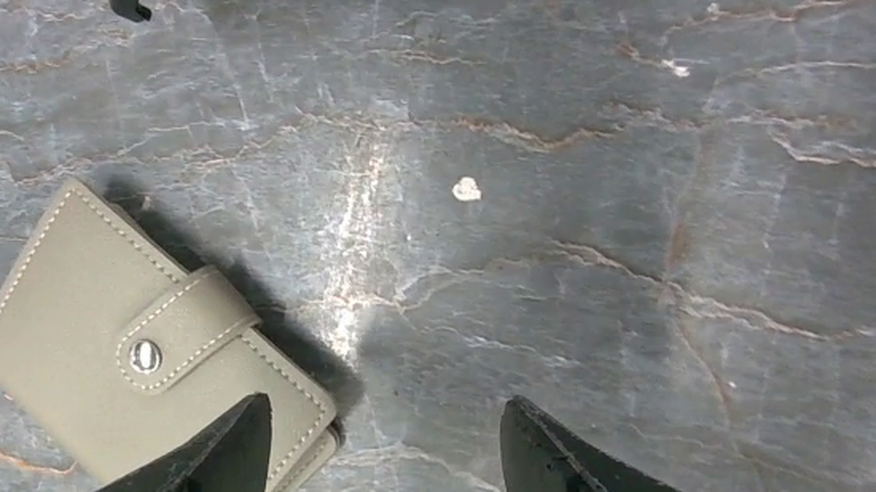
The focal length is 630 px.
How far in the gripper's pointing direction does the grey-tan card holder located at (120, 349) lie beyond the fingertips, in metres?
0.032 metres
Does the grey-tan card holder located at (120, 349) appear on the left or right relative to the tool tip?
Left
